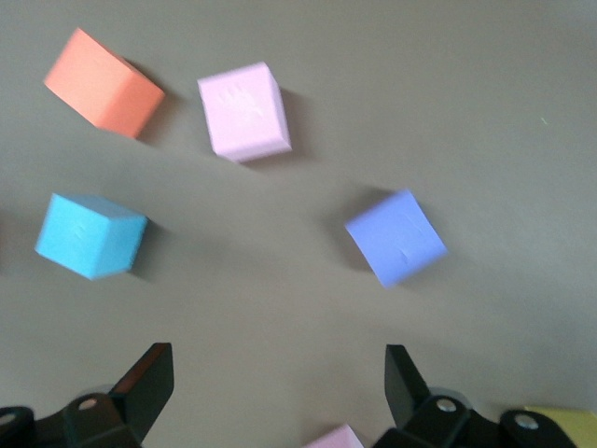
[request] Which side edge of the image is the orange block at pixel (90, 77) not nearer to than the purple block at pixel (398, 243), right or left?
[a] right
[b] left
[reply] [a] right
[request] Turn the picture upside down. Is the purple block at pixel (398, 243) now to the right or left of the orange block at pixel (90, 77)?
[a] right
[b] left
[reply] [b] left
